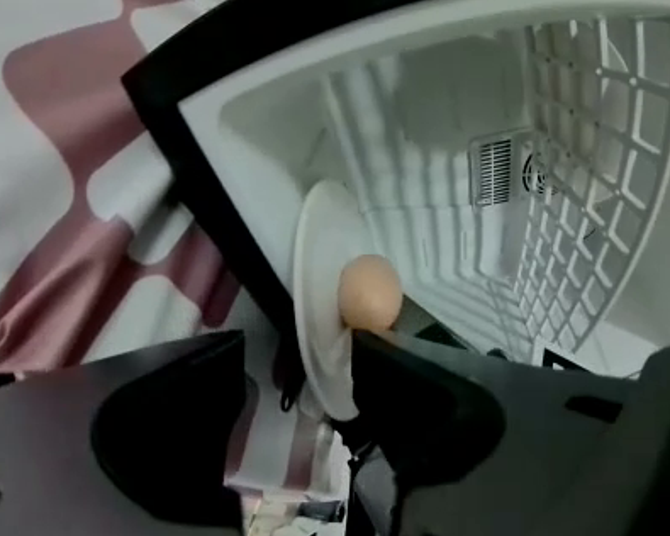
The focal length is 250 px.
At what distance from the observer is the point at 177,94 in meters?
0.064

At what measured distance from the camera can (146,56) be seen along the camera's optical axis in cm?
5.4

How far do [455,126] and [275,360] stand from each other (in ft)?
0.948

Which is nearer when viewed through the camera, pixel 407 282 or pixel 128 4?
pixel 128 4

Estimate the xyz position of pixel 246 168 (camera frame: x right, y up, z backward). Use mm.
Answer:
(-36, 40, -95)

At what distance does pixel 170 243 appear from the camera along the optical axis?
0.111 metres

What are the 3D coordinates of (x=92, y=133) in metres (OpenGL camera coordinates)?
(-0.100, 0.051, -0.068)

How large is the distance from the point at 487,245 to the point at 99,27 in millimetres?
462

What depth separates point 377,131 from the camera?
0.830ft

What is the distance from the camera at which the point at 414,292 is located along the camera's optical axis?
0.416 meters

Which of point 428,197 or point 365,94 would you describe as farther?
point 428,197

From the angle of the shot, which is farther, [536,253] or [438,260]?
[438,260]

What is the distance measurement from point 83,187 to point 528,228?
388 millimetres

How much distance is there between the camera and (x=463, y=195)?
1.004 ft

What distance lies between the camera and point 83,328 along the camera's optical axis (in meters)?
0.068

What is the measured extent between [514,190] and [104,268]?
393mm

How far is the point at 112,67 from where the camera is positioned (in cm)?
7.0
